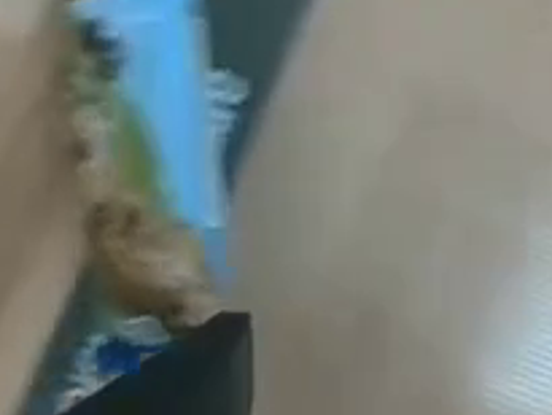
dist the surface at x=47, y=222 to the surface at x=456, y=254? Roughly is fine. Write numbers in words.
Ten centimetres.
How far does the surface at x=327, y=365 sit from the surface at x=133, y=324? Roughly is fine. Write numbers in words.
Five centimetres.
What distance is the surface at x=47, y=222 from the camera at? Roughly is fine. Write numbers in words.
Twenty-one centimetres.
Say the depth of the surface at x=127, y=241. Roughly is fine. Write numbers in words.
Nineteen centimetres.
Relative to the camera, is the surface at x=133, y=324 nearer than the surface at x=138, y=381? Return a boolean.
False
